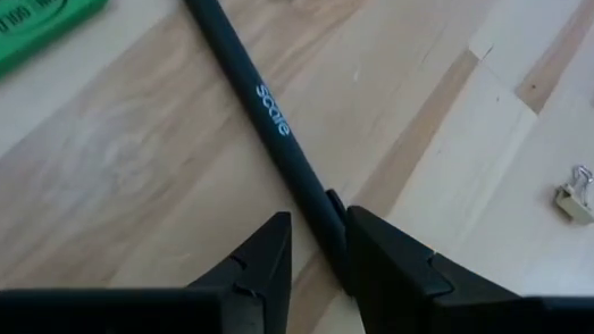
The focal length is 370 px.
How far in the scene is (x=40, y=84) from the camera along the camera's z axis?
0.360ft

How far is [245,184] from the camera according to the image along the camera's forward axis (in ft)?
0.396

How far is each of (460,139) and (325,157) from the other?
58 mm

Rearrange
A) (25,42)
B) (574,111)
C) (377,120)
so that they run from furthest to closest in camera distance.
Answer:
(574,111), (377,120), (25,42)

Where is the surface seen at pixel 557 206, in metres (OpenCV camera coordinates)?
(0.108, 0.016, 0.153)

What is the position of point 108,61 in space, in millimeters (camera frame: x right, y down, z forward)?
(-61, -34, 116)

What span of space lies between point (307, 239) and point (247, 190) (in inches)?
1.01

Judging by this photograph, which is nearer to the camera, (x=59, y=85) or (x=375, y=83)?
(x=59, y=85)

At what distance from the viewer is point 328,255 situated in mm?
120

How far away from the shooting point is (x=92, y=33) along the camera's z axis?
0.382 feet

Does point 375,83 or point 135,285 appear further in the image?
point 375,83

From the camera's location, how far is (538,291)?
14.3 centimetres

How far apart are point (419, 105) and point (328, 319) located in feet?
0.283

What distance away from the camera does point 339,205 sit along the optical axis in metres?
0.124

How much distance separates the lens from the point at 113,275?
10.6 cm

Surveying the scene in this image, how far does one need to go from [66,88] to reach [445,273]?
0.382 ft

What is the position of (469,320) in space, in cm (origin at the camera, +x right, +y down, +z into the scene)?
(2.2, 2.0, 4.8)

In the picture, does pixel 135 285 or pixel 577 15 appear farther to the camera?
pixel 577 15

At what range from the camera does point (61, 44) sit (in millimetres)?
113

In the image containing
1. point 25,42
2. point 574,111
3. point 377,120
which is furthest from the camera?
point 574,111

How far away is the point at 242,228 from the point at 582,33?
7.30 inches

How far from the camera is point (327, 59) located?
137 millimetres

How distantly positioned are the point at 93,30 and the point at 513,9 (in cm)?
17.5
